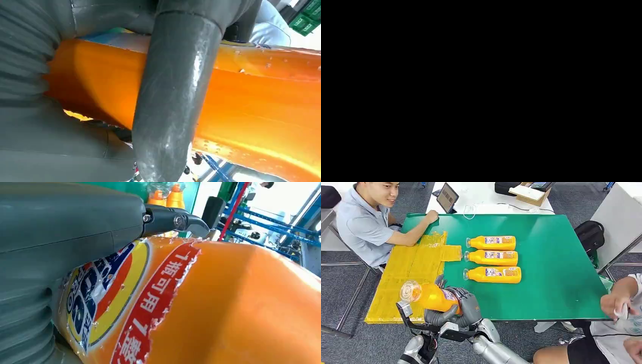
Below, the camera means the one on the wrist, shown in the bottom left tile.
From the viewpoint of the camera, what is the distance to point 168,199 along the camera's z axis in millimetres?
463

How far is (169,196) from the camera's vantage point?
460mm
